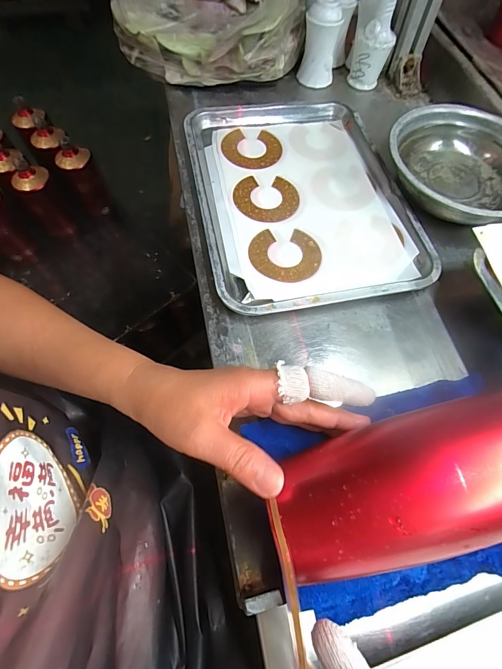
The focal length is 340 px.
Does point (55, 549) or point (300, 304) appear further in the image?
point (300, 304)

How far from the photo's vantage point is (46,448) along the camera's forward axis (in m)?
0.246

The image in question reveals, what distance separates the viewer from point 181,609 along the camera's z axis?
0.286 m

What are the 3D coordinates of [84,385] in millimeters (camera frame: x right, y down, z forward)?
(-123, 37, 256)

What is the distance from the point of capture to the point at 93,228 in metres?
0.893

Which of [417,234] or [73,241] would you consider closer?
[417,234]

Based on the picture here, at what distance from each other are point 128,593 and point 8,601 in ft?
0.370

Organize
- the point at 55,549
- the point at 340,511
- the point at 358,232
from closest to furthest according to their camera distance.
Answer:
1. the point at 340,511
2. the point at 55,549
3. the point at 358,232

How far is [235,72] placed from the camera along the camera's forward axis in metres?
0.516

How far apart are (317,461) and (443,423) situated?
8.3 centimetres

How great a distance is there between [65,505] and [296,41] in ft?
2.253

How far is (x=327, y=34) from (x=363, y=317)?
462mm

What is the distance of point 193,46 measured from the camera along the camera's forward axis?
1.625 ft

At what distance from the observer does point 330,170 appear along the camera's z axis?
47.4 cm

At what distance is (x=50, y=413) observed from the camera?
0.267 m

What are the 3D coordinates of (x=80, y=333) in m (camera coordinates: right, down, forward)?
(-0.134, -0.001, 0.274)

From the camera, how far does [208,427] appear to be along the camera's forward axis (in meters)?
0.206

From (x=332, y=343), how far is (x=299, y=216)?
0.177 metres

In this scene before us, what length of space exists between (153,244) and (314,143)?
0.495 meters

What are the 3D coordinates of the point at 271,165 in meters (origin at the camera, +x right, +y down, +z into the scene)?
(0.029, -0.232, 0.471)

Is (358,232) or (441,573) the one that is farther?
(358,232)

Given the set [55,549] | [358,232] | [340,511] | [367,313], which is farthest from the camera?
[358,232]

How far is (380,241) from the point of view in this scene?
1.381ft
